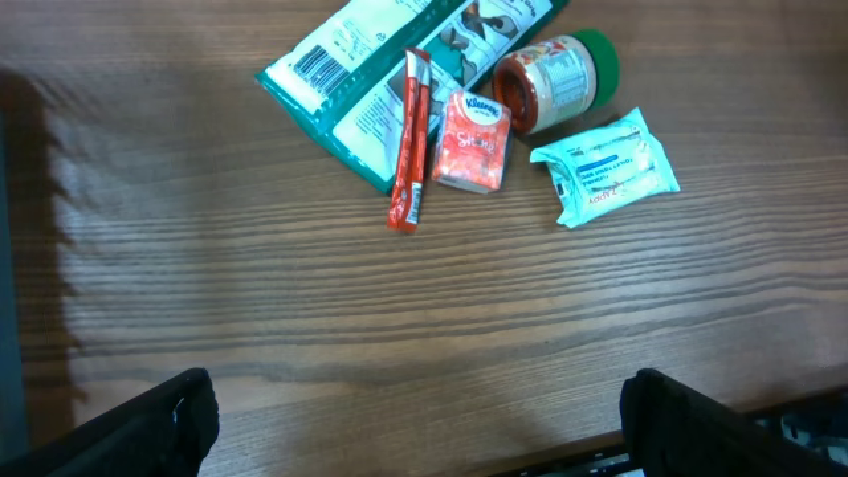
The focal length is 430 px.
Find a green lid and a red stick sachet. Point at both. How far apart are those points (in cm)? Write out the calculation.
Green lid: at (592, 39), depth ~ 34.1 cm
Red stick sachet: at (404, 206), depth ~ 33.8 cm
Difference in the image plane ~ 20.1 cm
Depth difference = 34.1 - 33.8 = 0.3 cm
Total distance = sqrt(difference in the image plane**2 + depth difference**2) = sqrt(20.1**2 + 0.3**2) = 20.1 cm
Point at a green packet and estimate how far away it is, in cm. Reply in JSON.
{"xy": [334, 81], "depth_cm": 34.5}
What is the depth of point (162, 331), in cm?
31.2
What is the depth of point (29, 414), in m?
0.291
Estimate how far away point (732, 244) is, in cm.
41.1
